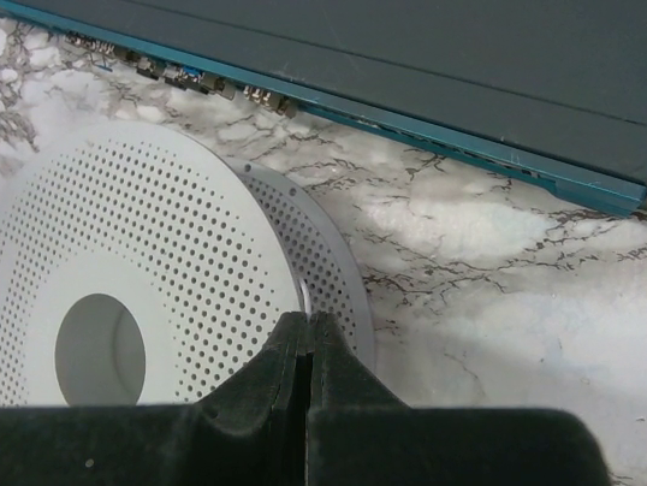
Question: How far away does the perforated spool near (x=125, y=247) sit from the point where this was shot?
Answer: 18.8 centimeters

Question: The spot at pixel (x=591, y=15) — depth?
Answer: 14.2 centimeters

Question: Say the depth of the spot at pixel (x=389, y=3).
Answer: 17.2 centimeters

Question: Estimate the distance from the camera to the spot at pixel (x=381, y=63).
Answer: 17.2 centimeters

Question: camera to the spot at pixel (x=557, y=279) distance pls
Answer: 17.9 centimeters

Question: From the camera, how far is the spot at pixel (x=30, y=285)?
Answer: 21.4 centimeters

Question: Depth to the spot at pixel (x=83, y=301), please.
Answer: 19.9 centimeters

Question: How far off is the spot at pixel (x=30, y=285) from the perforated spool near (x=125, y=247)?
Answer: 6.2 centimeters

